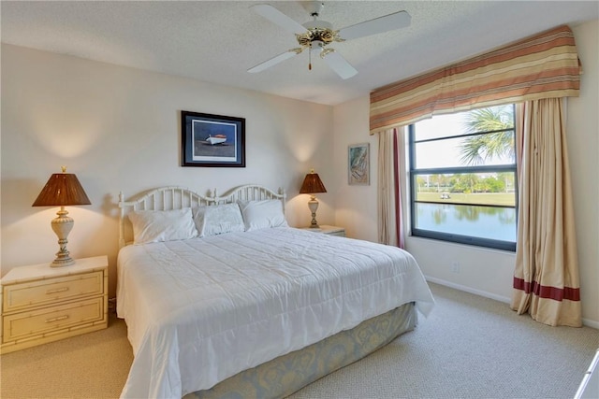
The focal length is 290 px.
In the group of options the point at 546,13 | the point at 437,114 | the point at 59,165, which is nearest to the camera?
the point at 546,13

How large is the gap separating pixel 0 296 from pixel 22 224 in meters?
0.77

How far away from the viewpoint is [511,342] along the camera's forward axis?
7.57 ft

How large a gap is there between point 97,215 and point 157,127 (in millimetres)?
1140

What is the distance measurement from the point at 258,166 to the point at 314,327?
2.74 meters

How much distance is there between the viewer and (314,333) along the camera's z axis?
1.80 metres

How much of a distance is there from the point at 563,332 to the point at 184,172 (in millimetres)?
4009

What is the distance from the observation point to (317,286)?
185 centimetres

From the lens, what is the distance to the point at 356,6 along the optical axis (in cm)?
214

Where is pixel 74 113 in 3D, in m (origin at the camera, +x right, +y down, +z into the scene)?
(-2.22, -0.85, 2.91)

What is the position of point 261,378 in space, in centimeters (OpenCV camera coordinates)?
(-21, 100, 164)

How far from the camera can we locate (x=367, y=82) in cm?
383

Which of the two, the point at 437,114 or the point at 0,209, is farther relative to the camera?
the point at 437,114

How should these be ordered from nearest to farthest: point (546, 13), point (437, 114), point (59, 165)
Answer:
point (546, 13), point (59, 165), point (437, 114)

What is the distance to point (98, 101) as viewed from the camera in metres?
3.03

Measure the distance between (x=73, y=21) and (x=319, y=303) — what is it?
2.82 m

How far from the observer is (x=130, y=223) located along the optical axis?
3203mm

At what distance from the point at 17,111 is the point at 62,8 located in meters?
1.15

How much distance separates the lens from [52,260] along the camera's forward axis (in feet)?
9.36

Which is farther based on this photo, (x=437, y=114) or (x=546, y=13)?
(x=437, y=114)

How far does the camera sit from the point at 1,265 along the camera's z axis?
2.64 m

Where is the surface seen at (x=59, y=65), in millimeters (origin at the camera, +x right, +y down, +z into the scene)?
(-2320, -1293, 2846)
